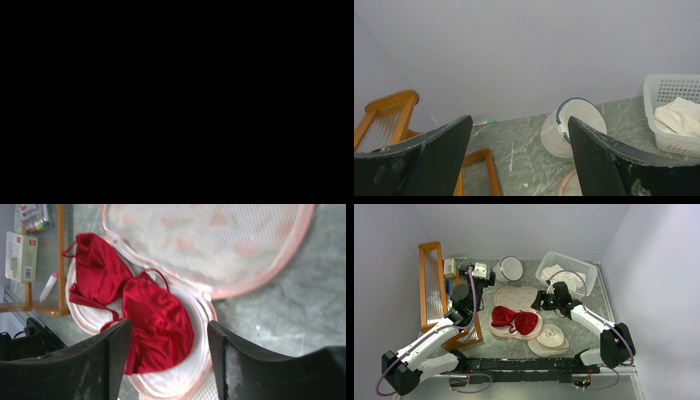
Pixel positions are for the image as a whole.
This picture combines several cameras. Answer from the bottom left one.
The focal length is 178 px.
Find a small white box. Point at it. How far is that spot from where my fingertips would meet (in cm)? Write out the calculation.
Where the fingertips would meet: at (169, 323), depth ≈ 14.9 cm
Small white box: at (21, 257), depth ≈ 40.8 cm
Forward = object depth − fingertip depth = 40.8 − 14.9 = 25.9 cm
Right of the fingertips ≈ -35.5 cm
Down from the fingertips ≈ -12.1 cm
Distance = √(forward² + right² + down²) = √(25.9² + (-35.5)² + (-12.1)²) = 45.6 cm
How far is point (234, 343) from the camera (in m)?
0.089
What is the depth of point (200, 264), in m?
0.243
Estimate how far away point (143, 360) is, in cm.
26.2
